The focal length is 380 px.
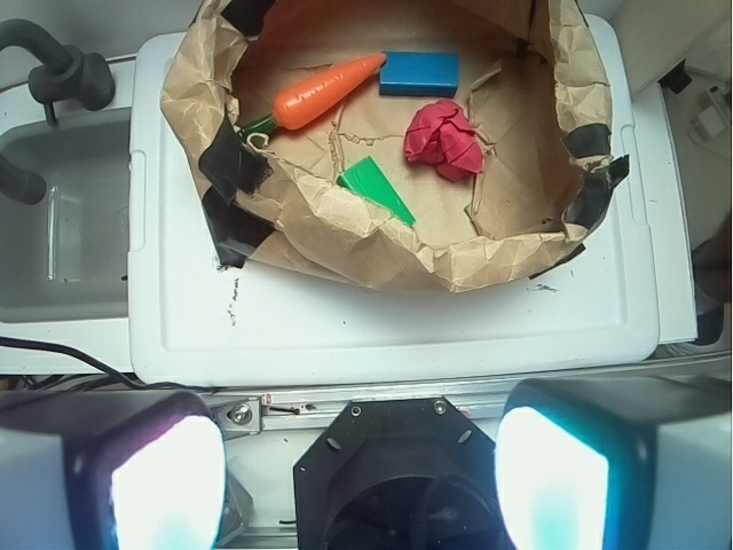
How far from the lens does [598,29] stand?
31.6 cm

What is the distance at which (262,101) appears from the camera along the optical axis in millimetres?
302

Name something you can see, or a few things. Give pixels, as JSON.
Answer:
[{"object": "red paper", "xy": [447, 139]}]

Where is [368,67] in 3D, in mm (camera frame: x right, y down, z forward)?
(15, -163, 283)

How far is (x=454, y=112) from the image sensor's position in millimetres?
264

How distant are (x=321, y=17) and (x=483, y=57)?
0.131 meters

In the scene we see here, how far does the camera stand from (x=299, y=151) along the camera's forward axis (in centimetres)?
29.8

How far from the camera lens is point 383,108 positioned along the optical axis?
0.300 metres

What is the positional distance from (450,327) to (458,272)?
11.9cm

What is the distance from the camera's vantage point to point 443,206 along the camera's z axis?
0.294 metres

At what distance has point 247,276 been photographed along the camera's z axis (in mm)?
306

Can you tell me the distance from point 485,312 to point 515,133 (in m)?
0.142

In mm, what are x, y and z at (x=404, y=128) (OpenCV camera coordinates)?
(45, -121, 298)

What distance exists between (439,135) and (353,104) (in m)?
0.078

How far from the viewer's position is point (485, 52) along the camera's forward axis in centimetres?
28.9
